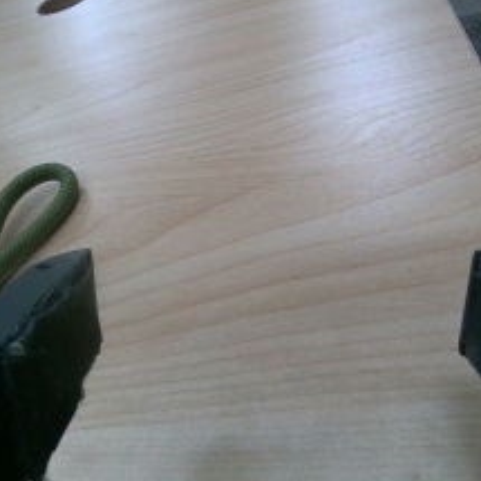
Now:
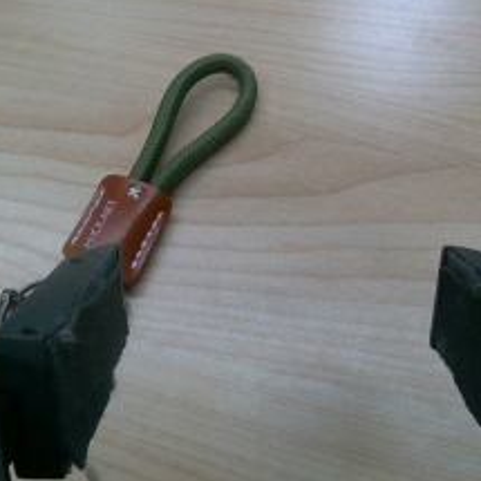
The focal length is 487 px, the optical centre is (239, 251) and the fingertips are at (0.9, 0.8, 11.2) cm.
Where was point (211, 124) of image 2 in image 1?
[32, 221]
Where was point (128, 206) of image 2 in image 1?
out of view
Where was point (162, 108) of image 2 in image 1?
out of view
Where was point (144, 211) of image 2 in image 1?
out of view
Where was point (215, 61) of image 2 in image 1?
[37, 171]
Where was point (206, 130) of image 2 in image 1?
[27, 228]
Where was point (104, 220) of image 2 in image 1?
out of view
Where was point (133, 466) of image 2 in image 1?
out of view
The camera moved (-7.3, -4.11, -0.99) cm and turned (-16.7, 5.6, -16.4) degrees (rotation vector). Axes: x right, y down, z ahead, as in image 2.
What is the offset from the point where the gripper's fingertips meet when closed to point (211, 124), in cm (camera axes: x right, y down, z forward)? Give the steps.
In image 1: (32, 221)
Lens distortion: small
Corrected for the turn = (32, 221) rotated by (16.7, -5.6, 16.4) degrees = (-6, -7)
Disparity in x = -6 - 211 = -217 px
Pixels from centre = -6 - 239 = -245 px
Depth = (focal length * move right - pixels from centre * move ahead) / disparity = (487 * (-7.3) - (-245) * (-0.99)) / (-217) = (-3555.1 - 242.55) / (-217) = -3797.65 / (-217) = 17.5 cm
Right of the camera = (x - centre x) * depth / focal length = (211 - 239) * 17.5 / 487 = -1.0 cm
Down from the camera = (y - centre y) * depth / focal length = (124 - 251) * 17.5 / 487 = -4.6 cm
From the fingertips = (right, down, depth) - fingertips = (-1.0, -4.6, 17.5) - (0.9, 0.8, 11.2) = (-1.9, -5.4, 6.3) cm
Between the fingers? no
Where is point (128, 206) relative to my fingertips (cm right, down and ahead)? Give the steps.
In image 1: out of view, so can't triangulate
Estimated depth: about 15.4 cm
Right of the camera = (x - centre x) * depth / focal length = (128 - 239) * 15.4 / 487 = -3.5 cm
Down from the camera = (y - centre y) * depth / focal length = (206 - 251) * 15.4 / 487 = -1.4 cm
From the fingertips = (right, down, depth) - fingertips = (-3.5, -1.4, 15.4) - (0.9, 0.8, 11.2) = (-4.4, -2.2, 4.2) cm
Between the fingers? no
